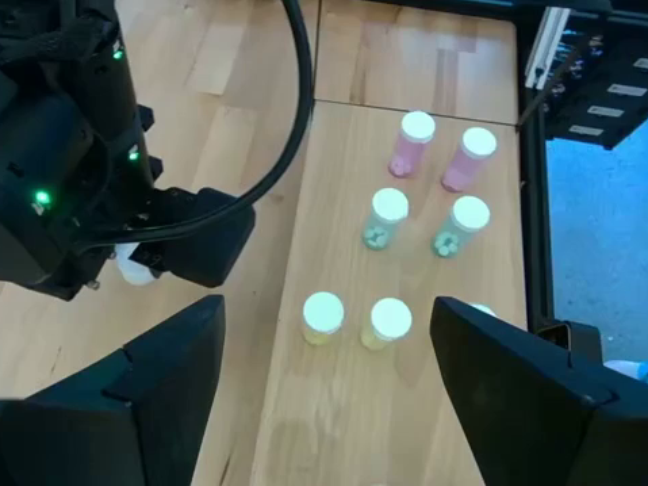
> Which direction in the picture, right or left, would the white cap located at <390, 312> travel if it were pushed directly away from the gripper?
Right.
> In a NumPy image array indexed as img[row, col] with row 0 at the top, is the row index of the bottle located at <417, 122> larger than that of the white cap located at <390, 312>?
No.
